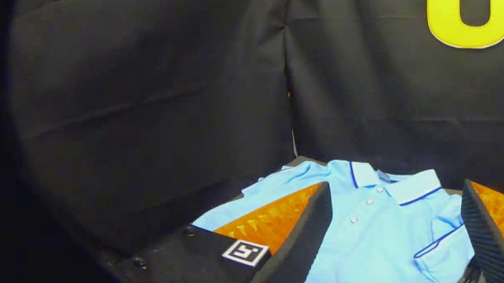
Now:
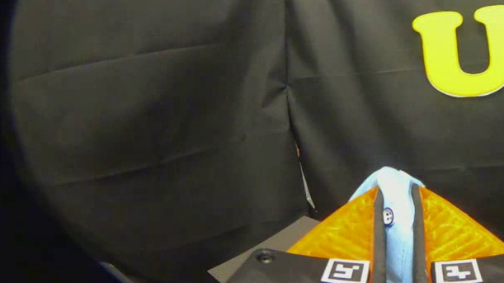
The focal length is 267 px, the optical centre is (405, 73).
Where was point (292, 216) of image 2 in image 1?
[275, 165]
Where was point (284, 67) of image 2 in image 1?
[284, 7]
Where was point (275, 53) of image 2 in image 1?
out of view
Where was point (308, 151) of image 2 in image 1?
[299, 96]
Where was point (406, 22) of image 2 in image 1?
out of view
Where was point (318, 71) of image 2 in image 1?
[319, 14]
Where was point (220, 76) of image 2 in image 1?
[221, 11]
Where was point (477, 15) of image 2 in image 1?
out of view
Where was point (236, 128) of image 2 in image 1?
[229, 66]
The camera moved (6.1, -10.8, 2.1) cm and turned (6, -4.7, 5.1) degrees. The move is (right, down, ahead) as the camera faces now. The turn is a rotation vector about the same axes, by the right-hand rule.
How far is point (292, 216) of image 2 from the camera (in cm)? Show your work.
In image 1: (275, 165)
Lens distortion: too large to triangulate
Estimated depth ≈ 82.3 cm
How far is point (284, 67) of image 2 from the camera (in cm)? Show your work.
In image 1: (284, 7)
Lens distortion: too large to triangulate
Estimated depth ≈ 90.8 cm
